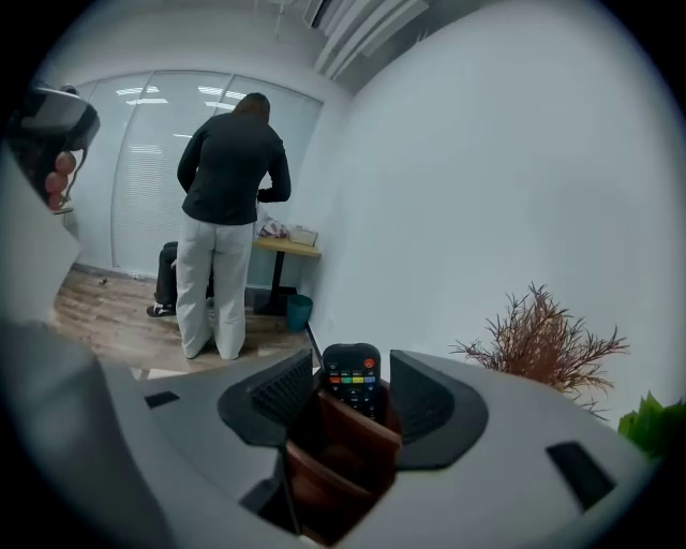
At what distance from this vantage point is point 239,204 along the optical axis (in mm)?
690

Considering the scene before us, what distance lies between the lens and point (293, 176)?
1.542 meters

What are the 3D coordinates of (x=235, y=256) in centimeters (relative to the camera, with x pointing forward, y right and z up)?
(77.6, -60.3, 9.0)

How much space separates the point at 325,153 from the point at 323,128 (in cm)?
31.0

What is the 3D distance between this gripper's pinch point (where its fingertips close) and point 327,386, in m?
0.055

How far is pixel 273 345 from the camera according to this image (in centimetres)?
121.1

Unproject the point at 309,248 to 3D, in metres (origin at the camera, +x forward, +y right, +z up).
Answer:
(1.457, -0.345, 0.231)

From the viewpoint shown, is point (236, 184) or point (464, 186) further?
point (236, 184)

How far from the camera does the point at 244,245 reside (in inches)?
30.86

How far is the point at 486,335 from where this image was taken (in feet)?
0.973

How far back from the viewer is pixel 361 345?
12.0cm

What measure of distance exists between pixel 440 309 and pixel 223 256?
1006 mm

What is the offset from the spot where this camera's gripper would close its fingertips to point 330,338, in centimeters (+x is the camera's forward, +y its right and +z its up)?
(90.9, -9.9, -37.1)

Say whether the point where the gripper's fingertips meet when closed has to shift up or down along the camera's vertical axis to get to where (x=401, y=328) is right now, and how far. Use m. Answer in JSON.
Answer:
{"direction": "down", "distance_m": 0.137}

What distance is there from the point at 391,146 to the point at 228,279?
1.139 metres

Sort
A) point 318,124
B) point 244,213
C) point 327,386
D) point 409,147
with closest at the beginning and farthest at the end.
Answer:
1. point 327,386
2. point 409,147
3. point 244,213
4. point 318,124

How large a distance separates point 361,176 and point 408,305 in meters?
0.834

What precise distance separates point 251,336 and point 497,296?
1.562 metres

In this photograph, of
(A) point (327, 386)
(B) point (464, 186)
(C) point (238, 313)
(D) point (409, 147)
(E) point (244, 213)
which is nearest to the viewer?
(A) point (327, 386)

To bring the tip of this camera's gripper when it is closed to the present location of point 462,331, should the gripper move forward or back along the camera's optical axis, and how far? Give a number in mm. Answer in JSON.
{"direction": "forward", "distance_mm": 242}

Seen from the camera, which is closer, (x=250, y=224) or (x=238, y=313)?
(x=250, y=224)

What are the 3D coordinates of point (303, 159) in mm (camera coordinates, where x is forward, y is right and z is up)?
(1509, -463, 1230)

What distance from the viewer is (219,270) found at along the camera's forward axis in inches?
30.47

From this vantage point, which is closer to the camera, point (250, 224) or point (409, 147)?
point (409, 147)

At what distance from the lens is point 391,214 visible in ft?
2.131

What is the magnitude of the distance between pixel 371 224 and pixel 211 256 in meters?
0.893

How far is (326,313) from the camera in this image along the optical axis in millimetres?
1128
